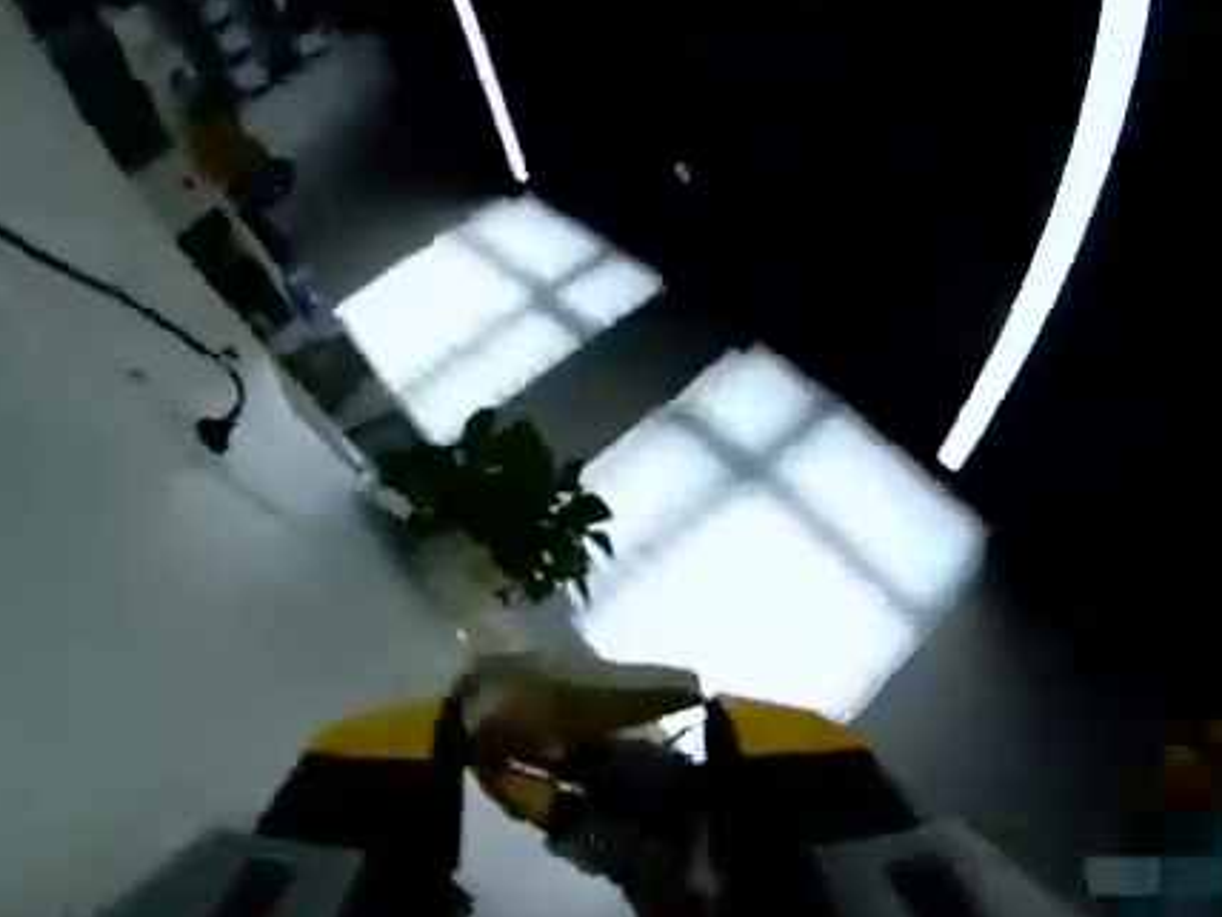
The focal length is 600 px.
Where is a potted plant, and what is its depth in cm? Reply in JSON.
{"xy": [506, 504], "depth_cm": 105.8}
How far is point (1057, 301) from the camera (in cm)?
143.1
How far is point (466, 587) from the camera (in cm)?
94.0
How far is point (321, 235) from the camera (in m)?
4.564
